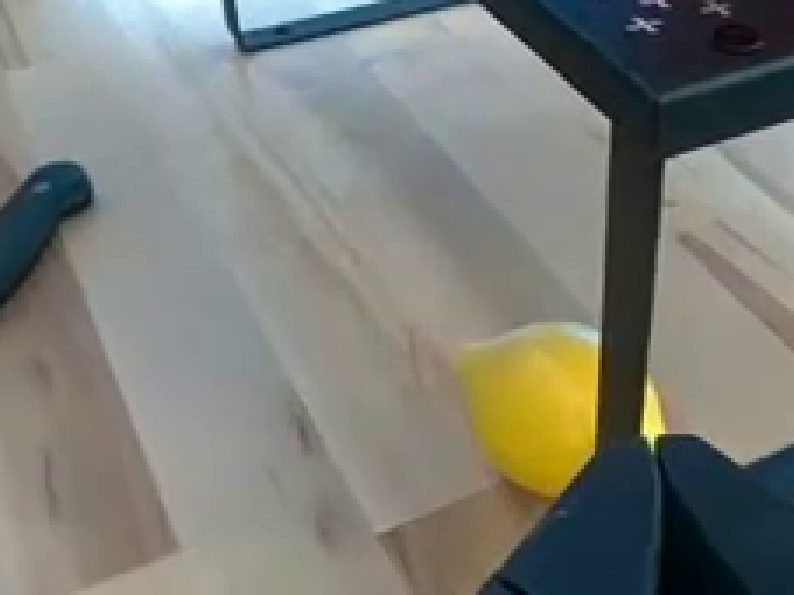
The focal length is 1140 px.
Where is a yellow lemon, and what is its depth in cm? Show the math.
Location: (526, 369)
Opposite edges: (526, 327), (526, 488)
Apparent span = 488 - 327 = 161 px
True span ≈ 4.1 cm
Depth = focal length * true span / apparent span = 1140 * 4.1 / 161 = 29.0 cm
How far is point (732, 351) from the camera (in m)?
0.340
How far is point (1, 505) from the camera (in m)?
0.291
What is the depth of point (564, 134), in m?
0.435
